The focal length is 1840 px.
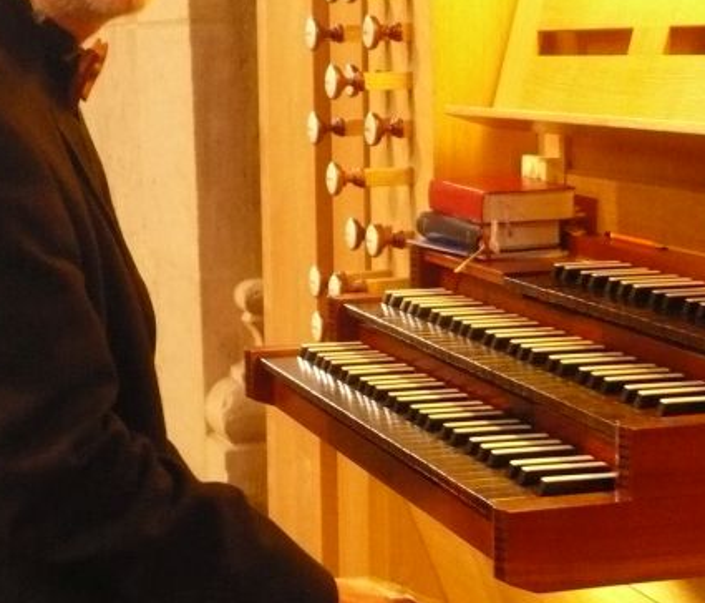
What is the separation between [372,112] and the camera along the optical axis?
3227 millimetres

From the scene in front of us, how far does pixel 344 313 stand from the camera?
2.96m

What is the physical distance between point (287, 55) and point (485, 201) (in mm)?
1064

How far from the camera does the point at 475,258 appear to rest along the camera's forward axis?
2.74 meters

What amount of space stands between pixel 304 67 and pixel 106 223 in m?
1.75

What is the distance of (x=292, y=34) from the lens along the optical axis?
11.9 feet

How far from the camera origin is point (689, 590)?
2351mm

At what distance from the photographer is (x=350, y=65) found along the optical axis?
3.28 metres

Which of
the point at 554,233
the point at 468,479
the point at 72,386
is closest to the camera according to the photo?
the point at 72,386

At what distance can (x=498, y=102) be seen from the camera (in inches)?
120

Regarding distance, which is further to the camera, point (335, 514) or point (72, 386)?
point (335, 514)

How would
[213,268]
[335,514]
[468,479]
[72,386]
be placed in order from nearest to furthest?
[72,386] → [468,479] → [335,514] → [213,268]

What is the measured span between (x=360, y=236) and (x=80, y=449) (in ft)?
5.30

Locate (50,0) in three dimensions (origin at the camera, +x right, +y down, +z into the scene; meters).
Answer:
(-0.31, -0.31, 1.87)

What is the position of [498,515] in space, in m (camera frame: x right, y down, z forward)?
(0.15, 0.22, 1.96)

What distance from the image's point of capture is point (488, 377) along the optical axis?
7.75 feet

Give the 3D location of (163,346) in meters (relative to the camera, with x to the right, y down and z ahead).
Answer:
(-0.53, 0.13, 5.15)

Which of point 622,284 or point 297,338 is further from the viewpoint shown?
point 297,338

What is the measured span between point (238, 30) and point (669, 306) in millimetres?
2558

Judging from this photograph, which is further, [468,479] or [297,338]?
[297,338]

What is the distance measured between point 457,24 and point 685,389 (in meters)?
1.12

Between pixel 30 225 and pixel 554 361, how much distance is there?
0.83 m

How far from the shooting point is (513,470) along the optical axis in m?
2.08
